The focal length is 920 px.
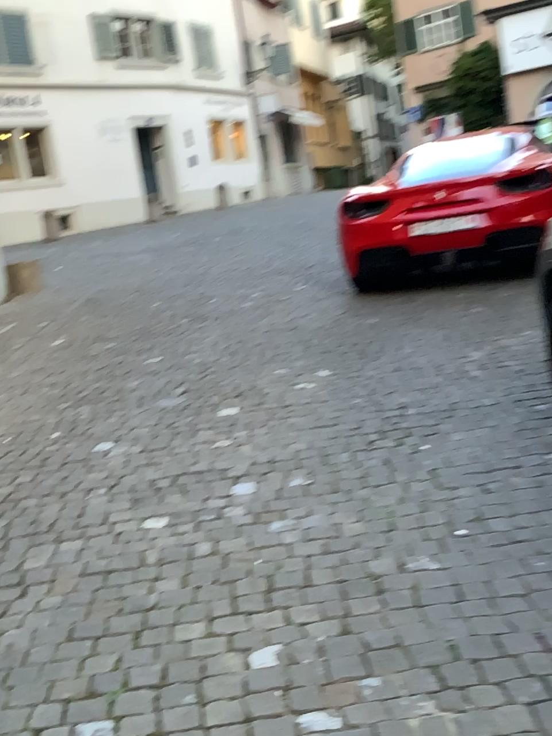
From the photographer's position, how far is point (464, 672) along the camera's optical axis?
7.92ft

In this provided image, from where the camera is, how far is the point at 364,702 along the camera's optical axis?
2332 mm

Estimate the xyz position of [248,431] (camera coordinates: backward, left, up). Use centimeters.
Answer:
(-469, 14, -32)

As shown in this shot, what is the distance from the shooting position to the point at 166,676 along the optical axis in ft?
8.36

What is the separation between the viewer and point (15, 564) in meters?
3.43

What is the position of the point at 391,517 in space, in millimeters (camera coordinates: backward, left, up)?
(-3405, -416, -540)

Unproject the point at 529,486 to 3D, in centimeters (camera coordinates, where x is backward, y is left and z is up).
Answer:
(-351, -94, -44)

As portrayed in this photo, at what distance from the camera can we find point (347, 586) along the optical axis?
2.94m

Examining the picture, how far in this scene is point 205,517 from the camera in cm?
365

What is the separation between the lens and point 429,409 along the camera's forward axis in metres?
4.57

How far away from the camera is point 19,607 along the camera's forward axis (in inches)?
121

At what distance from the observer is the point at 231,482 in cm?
399
